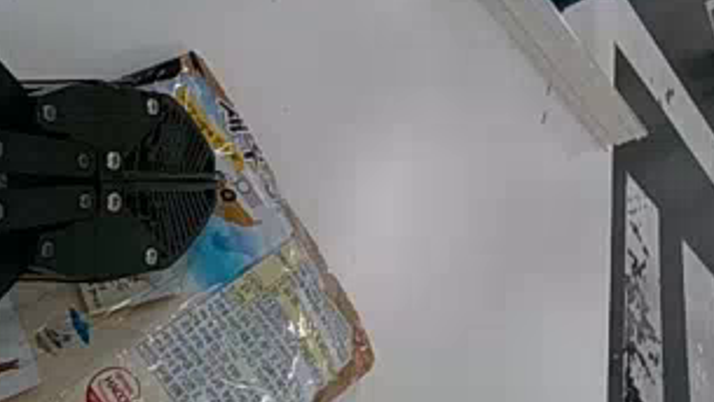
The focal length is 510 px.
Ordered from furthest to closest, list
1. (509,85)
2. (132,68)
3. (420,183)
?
(509,85) > (420,183) > (132,68)

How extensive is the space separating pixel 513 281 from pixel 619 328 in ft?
6.799

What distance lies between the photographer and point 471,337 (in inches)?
13.41

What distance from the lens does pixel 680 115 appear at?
3408mm

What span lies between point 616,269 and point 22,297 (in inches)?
96.30

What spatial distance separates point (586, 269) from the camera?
0.464 m

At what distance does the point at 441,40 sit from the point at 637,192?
2.630m

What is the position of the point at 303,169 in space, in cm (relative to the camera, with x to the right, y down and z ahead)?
(-2.9, -1.7, 27.7)

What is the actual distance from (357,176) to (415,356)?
0.368 feet

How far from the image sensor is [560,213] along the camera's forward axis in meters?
0.454

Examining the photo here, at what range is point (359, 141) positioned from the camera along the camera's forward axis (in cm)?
30.9

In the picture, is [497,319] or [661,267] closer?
[497,319]

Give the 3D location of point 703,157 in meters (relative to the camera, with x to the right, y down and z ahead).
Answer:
(2.542, -0.317, 3.613)

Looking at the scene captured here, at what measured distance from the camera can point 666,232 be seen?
275.1cm

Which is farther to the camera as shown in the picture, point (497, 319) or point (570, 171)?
point (570, 171)

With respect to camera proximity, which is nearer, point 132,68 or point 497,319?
point 132,68

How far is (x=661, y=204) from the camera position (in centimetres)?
280.9

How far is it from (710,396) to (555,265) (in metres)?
3.023

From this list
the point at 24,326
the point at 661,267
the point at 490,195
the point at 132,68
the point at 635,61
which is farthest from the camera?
the point at 635,61

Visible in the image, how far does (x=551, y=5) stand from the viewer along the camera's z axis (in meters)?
0.433

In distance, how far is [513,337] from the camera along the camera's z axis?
371 millimetres

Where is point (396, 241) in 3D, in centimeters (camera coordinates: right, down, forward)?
(2.5, 2.5, 31.3)

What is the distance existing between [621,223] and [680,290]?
2.328 ft
